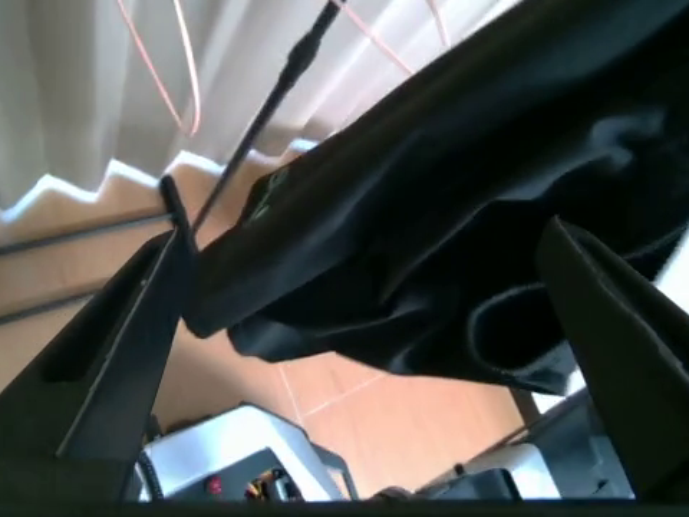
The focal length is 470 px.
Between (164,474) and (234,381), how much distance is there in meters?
0.40

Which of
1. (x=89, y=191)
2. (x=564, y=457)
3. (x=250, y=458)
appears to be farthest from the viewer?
(x=89, y=191)

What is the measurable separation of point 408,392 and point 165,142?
3.502 ft

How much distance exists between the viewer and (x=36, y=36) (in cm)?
76.3

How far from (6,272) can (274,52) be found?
2.747ft

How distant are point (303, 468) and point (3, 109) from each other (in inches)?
37.49

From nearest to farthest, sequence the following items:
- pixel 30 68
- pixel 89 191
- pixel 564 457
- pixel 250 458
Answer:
pixel 564 457
pixel 30 68
pixel 250 458
pixel 89 191

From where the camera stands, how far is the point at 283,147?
4.995 feet

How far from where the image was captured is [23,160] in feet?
3.41

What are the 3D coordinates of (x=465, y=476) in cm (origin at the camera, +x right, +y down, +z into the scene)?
(12.2, 22.0, 47.9)

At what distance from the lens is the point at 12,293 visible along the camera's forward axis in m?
1.12

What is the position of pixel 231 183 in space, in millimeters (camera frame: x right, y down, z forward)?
(-362, -244, 1509)

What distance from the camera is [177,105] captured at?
3.512 ft

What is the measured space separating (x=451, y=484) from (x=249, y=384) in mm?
943

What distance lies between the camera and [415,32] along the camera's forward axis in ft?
3.97

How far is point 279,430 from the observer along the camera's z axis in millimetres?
1075

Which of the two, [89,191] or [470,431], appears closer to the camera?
[89,191]

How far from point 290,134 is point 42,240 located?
0.75 metres

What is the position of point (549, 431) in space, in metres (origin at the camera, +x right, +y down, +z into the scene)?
(0.223, 0.189, 0.519)

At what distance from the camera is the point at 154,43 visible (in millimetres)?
901

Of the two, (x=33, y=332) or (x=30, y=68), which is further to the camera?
(x=33, y=332)

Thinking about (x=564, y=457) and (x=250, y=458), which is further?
(x=250, y=458)

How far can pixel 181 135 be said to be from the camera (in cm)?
123.6
